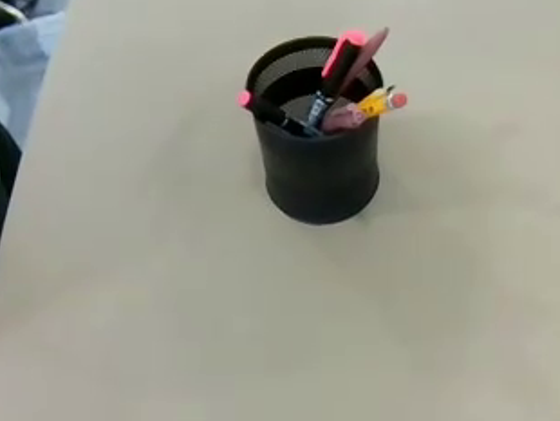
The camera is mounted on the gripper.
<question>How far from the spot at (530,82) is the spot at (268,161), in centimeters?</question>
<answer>23.8cm</answer>
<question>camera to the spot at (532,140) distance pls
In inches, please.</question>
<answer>18.9in</answer>
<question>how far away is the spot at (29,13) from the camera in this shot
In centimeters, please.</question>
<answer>207.9cm</answer>
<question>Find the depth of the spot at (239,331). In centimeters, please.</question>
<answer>43.0cm</answer>
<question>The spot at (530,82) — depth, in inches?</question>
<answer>19.9in</answer>
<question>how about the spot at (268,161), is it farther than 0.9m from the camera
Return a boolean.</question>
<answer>False</answer>
